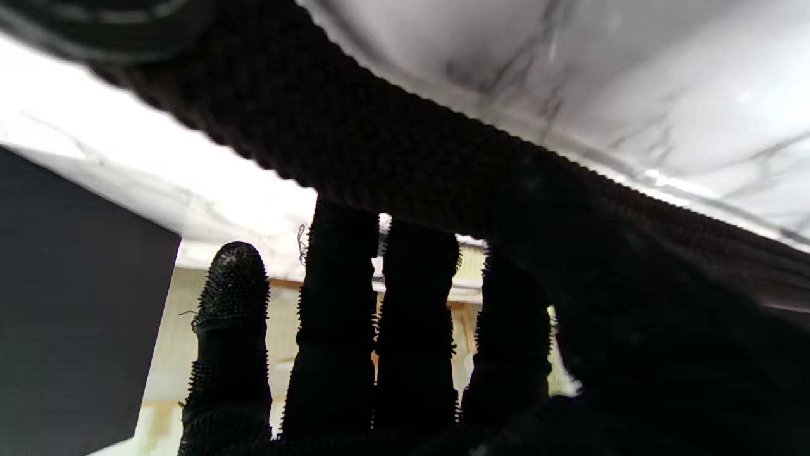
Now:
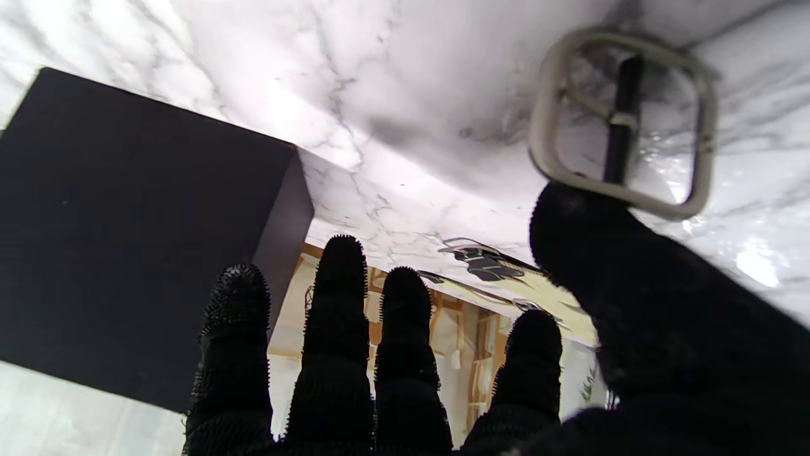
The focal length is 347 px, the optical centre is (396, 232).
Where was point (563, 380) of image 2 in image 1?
hidden
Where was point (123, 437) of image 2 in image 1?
out of view
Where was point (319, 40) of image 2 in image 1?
out of view
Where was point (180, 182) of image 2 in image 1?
out of view
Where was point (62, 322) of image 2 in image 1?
out of view
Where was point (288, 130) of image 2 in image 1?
out of view
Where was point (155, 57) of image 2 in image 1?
out of view
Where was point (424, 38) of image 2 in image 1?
out of view
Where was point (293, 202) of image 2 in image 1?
[69, 224]
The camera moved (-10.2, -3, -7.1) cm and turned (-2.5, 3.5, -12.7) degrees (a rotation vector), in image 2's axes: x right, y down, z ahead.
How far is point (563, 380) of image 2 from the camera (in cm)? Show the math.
Same point in image 1: hidden, so can't triangulate
Estimated depth ≈ 121.4 cm
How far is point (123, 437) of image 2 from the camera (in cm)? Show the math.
Same point in image 1: out of view, so can't triangulate
Estimated depth ≈ 44.3 cm
